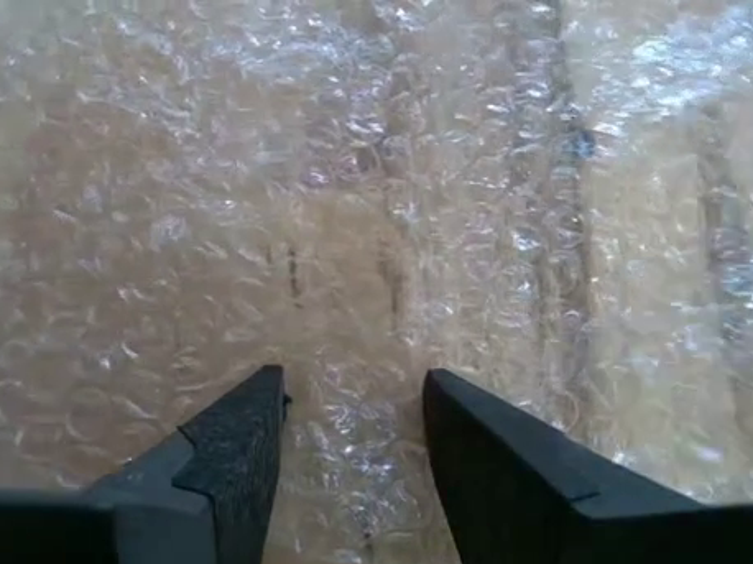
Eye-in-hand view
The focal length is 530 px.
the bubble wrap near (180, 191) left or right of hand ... left
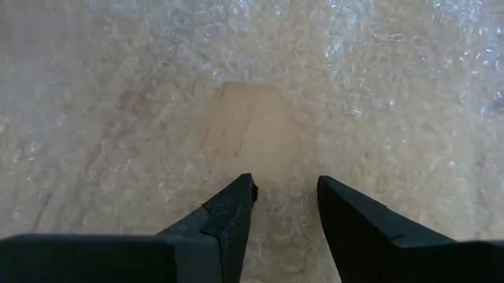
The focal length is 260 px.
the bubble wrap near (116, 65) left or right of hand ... left
